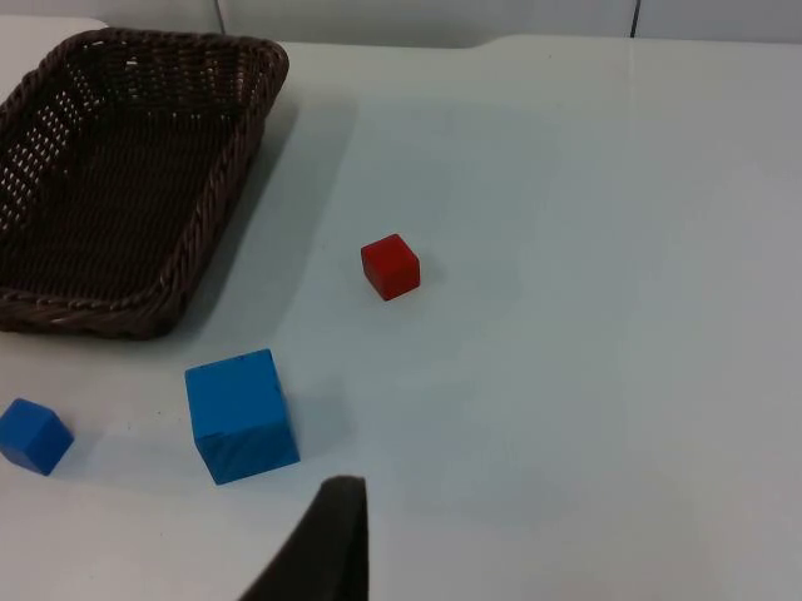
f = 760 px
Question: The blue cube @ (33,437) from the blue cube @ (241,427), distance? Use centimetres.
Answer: 12.4

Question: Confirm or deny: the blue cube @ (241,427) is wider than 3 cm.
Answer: Yes

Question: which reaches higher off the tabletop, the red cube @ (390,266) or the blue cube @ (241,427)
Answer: blue cube

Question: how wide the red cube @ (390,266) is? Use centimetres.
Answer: 3.5

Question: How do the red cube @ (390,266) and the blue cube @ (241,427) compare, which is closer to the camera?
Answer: blue cube

